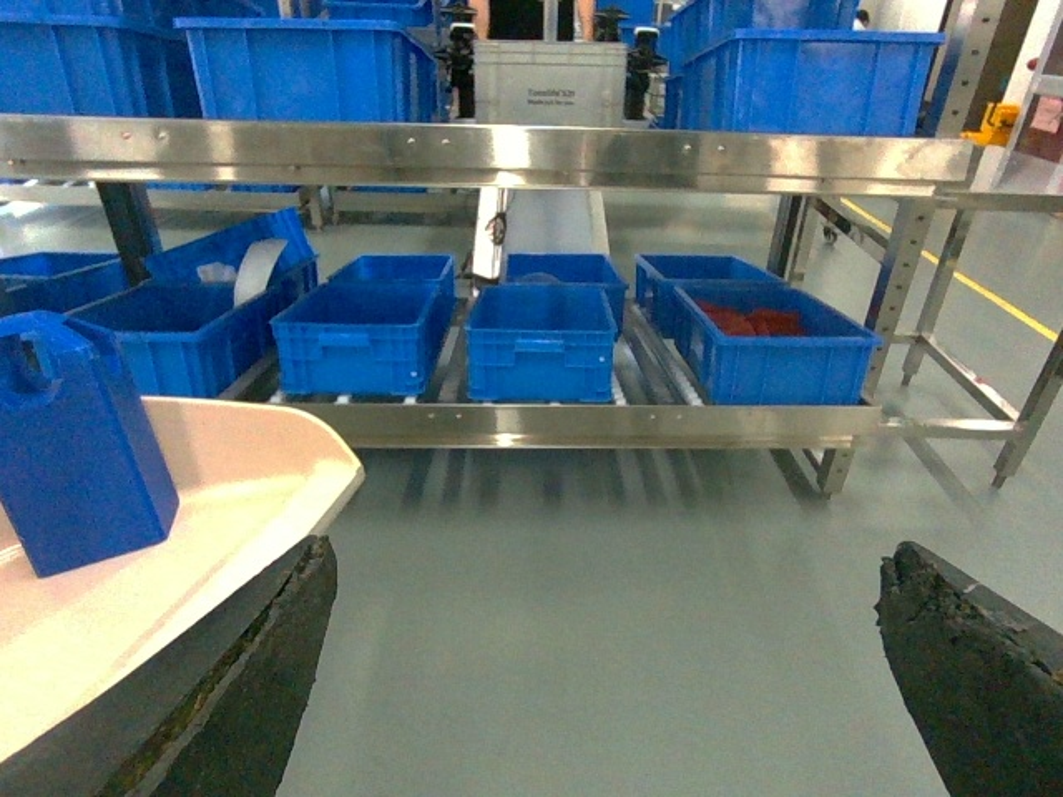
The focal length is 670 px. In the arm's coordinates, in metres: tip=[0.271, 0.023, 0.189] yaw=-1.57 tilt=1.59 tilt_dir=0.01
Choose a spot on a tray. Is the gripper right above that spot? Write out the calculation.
Tray: at (218, 482)
Where the gripper would land: below the picture
Offset right in the picture ≈ -0.160 m
Offset up in the picture ≈ 0.173 m
Picture right, in the arm's axes = (cos(yaw), sin(yaw)) = (cos(-1.57), sin(-1.57)) = (0.001, -1.000)
Picture up, in the arm's axes = (-sin(yaw), cos(yaw)) = (1.000, 0.001)
Move = offset right * picture right + offset up * picture up = -0.160 * (0.001, -1.000) + 0.173 * (1.000, 0.001) = (0.173, 0.160) m
Target = tip + move = (0.271, 0.023) + (0.173, 0.160) = (0.444, 0.183) m
Length of the move = sqrt(0.173^2 + 0.160^2) = 0.236 m
Lined up (within 0.02 m)? 0.236 >= 0.02, so no
